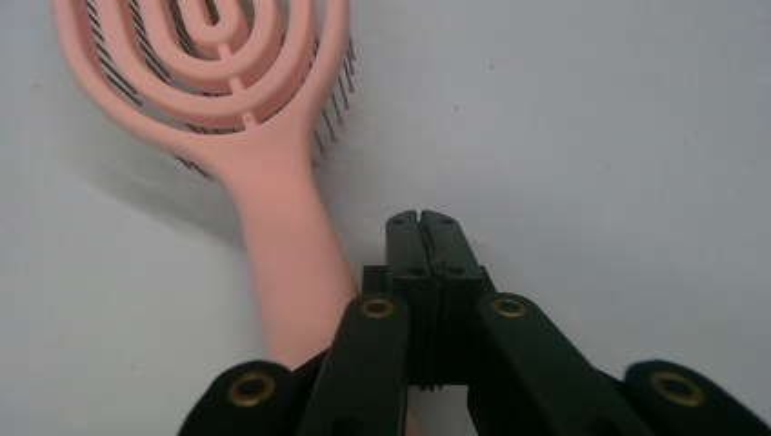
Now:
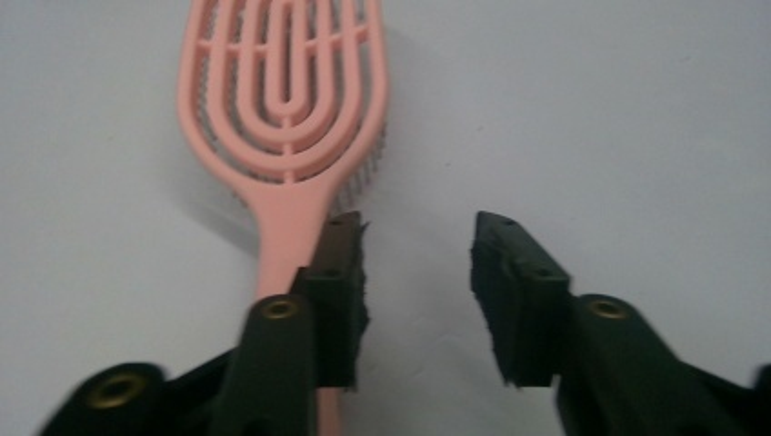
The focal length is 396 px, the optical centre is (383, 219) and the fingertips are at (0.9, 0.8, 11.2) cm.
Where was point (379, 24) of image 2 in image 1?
out of view
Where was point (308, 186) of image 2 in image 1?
[276, 124]
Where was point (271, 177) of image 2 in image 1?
[223, 127]
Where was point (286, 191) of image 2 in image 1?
[251, 137]
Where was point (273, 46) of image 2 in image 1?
out of view
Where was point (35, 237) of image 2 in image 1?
out of view
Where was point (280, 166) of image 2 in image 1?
[233, 108]
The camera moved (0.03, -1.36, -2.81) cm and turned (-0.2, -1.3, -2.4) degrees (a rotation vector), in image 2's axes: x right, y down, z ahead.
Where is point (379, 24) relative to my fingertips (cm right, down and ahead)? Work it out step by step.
In image 1: out of view, so can't triangulate
Depth ≈ 14.6 cm
Right of the camera = (x − centre x) × depth ÷ focal length = (379 − 383) × 14.6 ÷ 396 = -0.1 cm
Down from the camera = (y − centre y) × depth ÷ focal length = (24 − 219) × 14.6 ÷ 396 = -7.2 cm
Offset = (right, down, depth) − fingertips = (-0.1, -7.2, 14.6) − (0.9, 0.8, 11.2) = (-1.0, -8.0, 3.4) cm
Between the fingers? no
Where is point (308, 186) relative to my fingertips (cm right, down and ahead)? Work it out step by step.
In image 1: (276, 124)
Lens distortion: small
Without the rotation = (276, 124) rotated by (0.2, 1.3, 2.4) degrees = (290, 119)
Shift in y = 119 − 186 = -67 px
Pixels from centre = 119 − 219 = -100 px
Depth = (focal length × move down − pixels from centre × move ahead) ÷ shift = (396 × (-1.36) − (-100) × (-2.81)) ÷ (-67) = (-538.56 − 281) ÷ (-67) = -819.56 ÷ (-67) = 12.2 cm
Right of the camera = (x − centre x) × depth ÷ focal length = (308 − 383) × 12.2 ÷ 396 = -2.3 cm
Down from the camera = (y − centre y) × depth ÷ focal length = (186 − 219) × 12.2 ÷ 396 = -1.0 cm
Offset = (right, down, depth) − fingertips = (-2.3, -1.0, 12.2) − (0.9, 0.8, 11.2) = (-3.2, -1.8, 1.0) cm
Between the fingers? maybe
